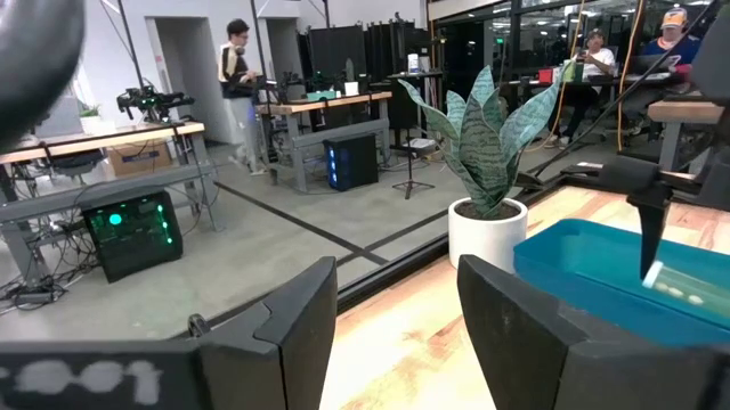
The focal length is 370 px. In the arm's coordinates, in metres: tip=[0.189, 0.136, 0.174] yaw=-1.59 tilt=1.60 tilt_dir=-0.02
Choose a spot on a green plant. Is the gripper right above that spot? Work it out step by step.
Green plant: pixel (485, 137)
Where the gripper would land: below the image
Error right in the image ~ 0.110 m
Error up in the image ~ 0.282 m
Image right, in the arm's axes = (cos(yaw), sin(yaw)) = (cos(-1.59), sin(-1.59)) = (-0.019, -1.000)
Image up, in the arm's axes = (-sin(yaw), cos(yaw)) = (1.000, -0.019)
Move = error right * image right + error up * image up = 0.110 * (-0.019, -1.000) + 0.282 * (1.000, -0.019) = (0.280, -0.115) m
New position = tip + move = (0.189, 0.136) + (0.280, -0.115) = (0.469, 0.021) m
Length of the move = sqrt(0.280**2 + (-0.115)**2) = 0.303 m
Lined up (within 0.02 m)? 0.303 >= 0.02, so no
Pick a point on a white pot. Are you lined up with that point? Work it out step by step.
White pot: pixel (483, 238)
Where the gripper would land: below the image
Error right in the image ~ 0.118 m
Error up in the image ~ 0.304 m
Image right, in the arm's axes = (cos(yaw), sin(yaw)) = (cos(-1.59), sin(-1.59)) = (-0.019, -1.000)
Image up, in the arm's axes = (-sin(yaw), cos(yaw)) = (1.000, -0.019)
Move = error right * image right + error up * image up = 0.118 * (-0.019, -1.000) + 0.304 * (1.000, -0.019) = (0.302, -0.124) m
New position = tip + move = (0.189, 0.136) + (0.302, -0.124) = (0.491, 0.012) m
Length of the move = sqrt(0.302**2 + (-0.124)**2) = 0.326 m
Lined up (within 0.02 m)? 0.326 >= 0.02, so no
